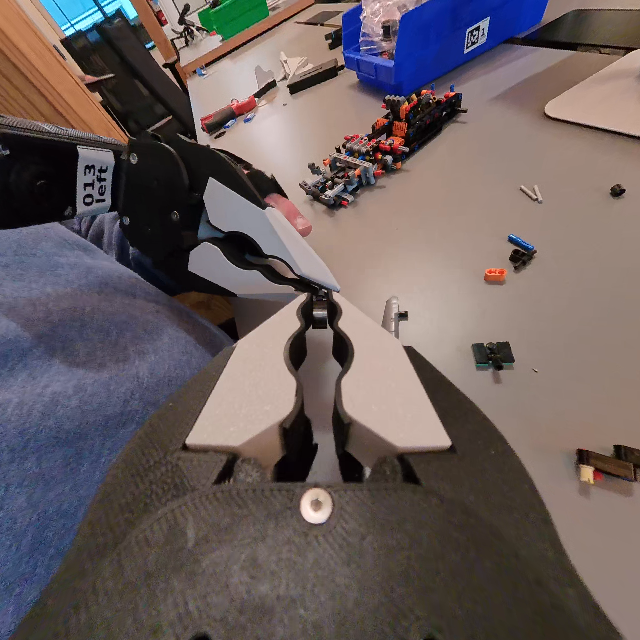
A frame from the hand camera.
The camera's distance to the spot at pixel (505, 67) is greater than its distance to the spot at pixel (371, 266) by 13 cm.
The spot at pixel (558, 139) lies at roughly 30 cm from the camera.
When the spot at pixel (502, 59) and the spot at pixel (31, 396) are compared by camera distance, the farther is the spot at pixel (502, 59).
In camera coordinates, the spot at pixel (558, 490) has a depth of 15 cm.
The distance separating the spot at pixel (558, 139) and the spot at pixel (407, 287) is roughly 25 cm.
